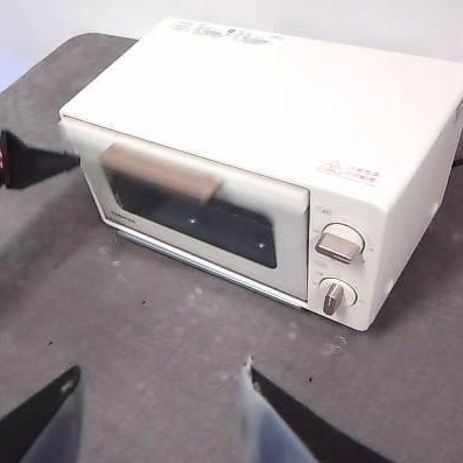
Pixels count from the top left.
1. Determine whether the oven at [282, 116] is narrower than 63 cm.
Yes
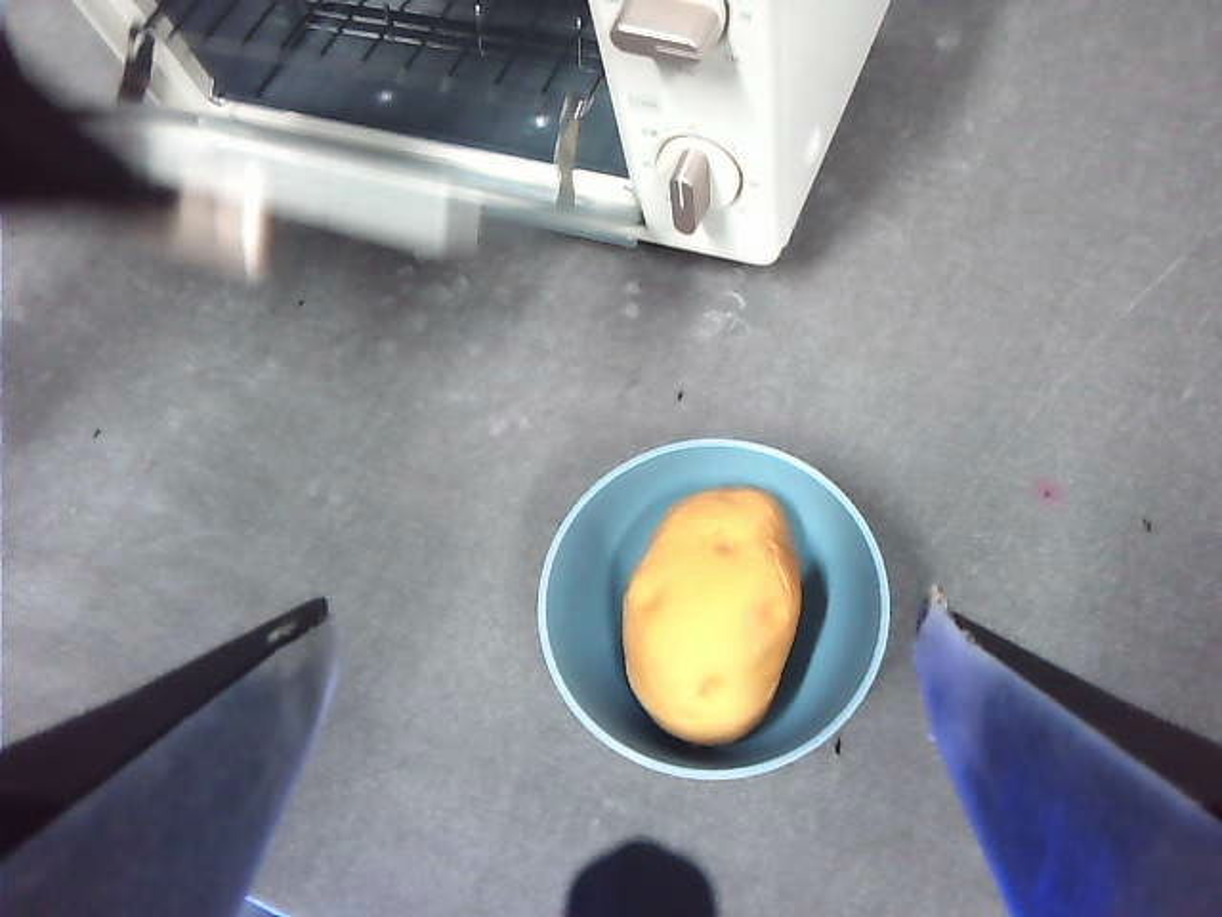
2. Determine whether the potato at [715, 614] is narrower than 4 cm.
No
